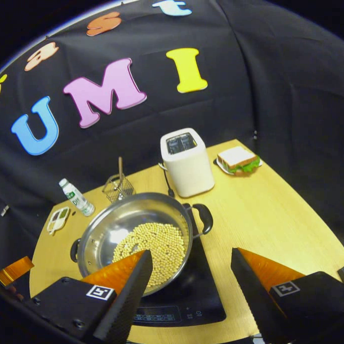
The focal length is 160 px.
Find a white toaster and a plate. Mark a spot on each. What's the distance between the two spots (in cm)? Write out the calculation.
White toaster: at (187, 164), depth ≈ 42.5 cm
Plate: at (219, 164), depth ≈ 58.4 cm
Gap across the image ≈ 12.1 cm
Depth gap = 58.4 − 42.5 = 15.9 cm
Total distance = √(gap across the image² + depth gap²) = √(12.1² + 15.9²) = 20.0 cm
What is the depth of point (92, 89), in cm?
51.2
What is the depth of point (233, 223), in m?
0.38
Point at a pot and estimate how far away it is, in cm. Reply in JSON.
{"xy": [118, 224], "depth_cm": 38.4}
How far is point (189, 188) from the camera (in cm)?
48.2
